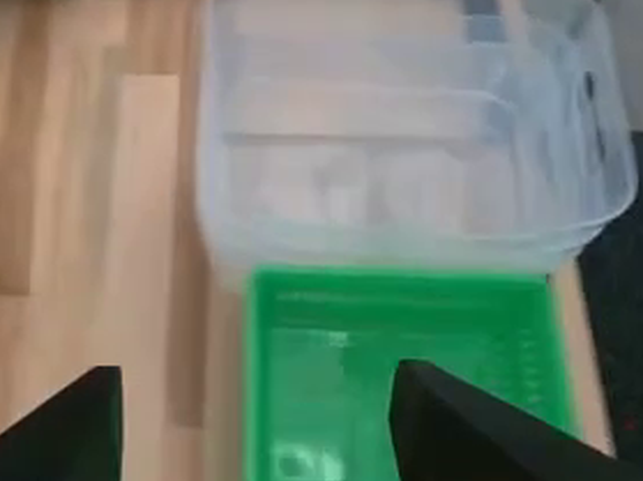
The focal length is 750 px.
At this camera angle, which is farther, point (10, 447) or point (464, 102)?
point (464, 102)

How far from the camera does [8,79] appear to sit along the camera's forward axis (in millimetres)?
565

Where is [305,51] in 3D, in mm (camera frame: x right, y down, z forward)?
(-12, -119, 480)

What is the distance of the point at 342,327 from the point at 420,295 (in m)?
0.06

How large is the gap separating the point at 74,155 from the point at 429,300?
0.942 feet

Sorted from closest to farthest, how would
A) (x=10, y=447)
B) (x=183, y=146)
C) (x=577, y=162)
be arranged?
(x=10, y=447)
(x=577, y=162)
(x=183, y=146)

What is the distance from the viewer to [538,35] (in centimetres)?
45.4

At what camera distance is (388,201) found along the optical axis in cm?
52.1

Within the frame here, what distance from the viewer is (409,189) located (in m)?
0.53

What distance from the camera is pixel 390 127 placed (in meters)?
0.51

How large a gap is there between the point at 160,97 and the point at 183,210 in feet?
0.35

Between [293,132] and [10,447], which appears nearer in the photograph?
[10,447]

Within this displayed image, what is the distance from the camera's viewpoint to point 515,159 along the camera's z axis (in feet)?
1.69

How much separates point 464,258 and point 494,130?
128 mm

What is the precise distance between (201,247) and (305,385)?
0.14m

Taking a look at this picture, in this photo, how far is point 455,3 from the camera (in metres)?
0.46

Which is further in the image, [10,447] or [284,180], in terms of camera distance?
[284,180]

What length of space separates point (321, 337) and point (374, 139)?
143 mm

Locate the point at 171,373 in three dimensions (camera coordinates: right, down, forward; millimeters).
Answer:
(-97, 87, 474)

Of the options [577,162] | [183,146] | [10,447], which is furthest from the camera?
[183,146]

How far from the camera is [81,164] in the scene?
0.54 metres

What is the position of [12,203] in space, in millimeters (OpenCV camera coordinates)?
(-223, -27, 512)

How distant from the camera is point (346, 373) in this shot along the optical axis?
1.482 ft
